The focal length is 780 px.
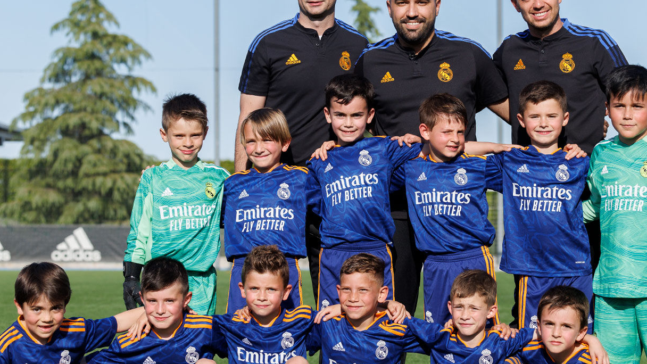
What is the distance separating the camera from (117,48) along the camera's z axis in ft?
81.1

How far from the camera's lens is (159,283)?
11.6ft

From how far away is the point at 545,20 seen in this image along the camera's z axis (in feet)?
13.3

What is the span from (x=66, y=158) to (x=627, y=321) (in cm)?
2129

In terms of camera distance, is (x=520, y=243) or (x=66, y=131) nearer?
(x=520, y=243)

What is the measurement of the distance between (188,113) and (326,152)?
74 centimetres

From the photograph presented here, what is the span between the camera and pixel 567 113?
3.84m

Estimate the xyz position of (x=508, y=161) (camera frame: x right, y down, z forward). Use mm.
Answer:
(895, -100, 3699)

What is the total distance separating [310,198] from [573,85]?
150 centimetres

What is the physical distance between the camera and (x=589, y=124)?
403 cm

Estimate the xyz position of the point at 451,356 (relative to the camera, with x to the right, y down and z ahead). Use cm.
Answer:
(58, 79, 345)

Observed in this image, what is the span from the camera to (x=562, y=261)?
355 cm

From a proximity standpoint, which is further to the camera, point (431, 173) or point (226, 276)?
point (226, 276)

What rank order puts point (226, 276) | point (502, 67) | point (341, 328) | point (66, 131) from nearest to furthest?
point (341, 328), point (502, 67), point (226, 276), point (66, 131)

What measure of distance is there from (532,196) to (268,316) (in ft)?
4.46

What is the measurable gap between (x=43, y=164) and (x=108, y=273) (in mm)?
7559

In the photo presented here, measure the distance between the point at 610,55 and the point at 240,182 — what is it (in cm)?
205

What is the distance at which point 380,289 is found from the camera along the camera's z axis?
139 inches

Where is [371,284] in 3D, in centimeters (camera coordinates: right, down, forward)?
(21, 46, 347)

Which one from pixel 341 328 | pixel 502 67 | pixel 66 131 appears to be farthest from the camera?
pixel 66 131

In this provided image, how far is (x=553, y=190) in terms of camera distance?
11.8 feet

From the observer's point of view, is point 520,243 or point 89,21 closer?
point 520,243

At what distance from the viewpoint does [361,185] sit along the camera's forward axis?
3.79m
